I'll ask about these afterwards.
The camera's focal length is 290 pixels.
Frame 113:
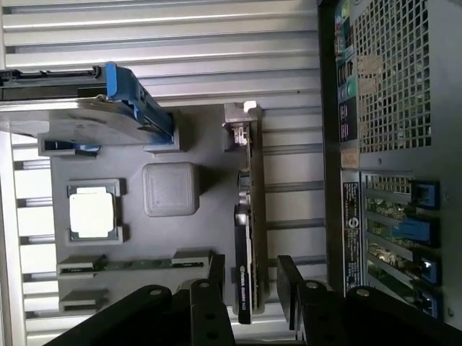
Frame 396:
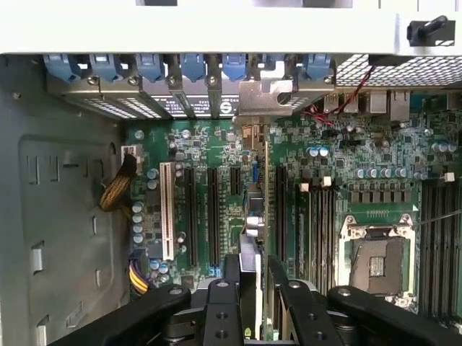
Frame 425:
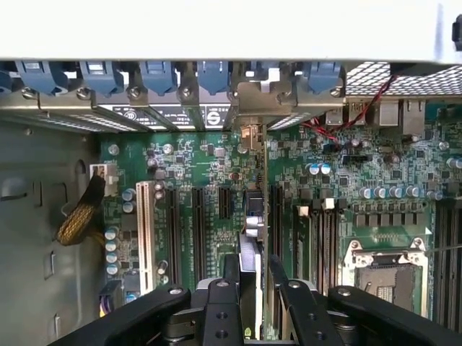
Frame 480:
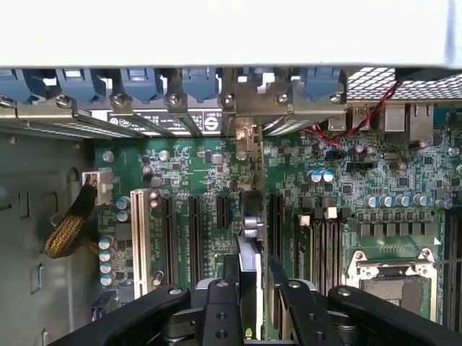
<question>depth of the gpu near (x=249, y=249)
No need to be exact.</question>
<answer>143 mm</answer>
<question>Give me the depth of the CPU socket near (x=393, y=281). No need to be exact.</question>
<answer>225 mm</answer>
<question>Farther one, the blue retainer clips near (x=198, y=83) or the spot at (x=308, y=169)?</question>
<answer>the spot at (x=308, y=169)</answer>
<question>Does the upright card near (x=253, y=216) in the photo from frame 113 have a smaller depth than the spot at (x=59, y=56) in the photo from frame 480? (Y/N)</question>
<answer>N</answer>
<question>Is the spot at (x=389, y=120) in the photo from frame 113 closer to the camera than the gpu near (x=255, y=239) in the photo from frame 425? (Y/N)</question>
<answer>N</answer>
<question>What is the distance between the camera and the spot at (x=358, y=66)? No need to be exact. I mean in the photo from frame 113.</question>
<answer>235 mm</answer>
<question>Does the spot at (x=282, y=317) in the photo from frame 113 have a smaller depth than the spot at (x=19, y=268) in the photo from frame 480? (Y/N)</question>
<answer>N</answer>
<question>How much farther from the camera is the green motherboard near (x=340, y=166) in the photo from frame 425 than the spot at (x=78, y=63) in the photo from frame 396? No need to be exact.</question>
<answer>96 mm</answer>
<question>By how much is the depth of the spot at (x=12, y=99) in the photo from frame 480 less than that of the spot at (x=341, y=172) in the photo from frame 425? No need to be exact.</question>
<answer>130 mm</answer>
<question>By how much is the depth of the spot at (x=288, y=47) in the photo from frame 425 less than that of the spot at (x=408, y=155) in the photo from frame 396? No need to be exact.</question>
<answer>194 mm</answer>
